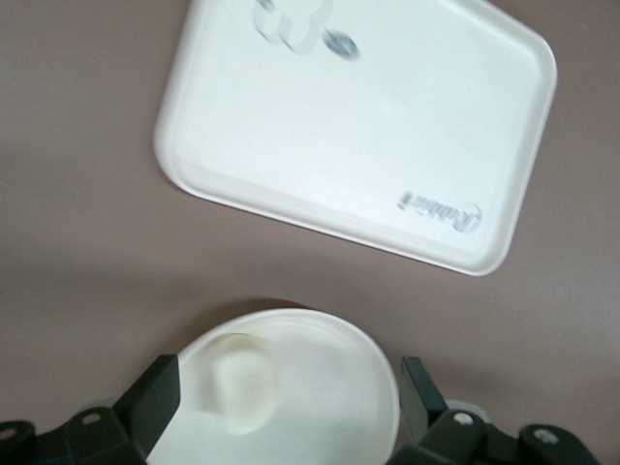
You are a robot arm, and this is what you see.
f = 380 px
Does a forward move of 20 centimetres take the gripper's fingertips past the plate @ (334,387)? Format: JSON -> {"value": true}
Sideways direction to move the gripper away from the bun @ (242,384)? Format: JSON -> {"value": "right"}
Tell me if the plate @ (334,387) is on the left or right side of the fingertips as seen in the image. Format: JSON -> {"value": "right"}
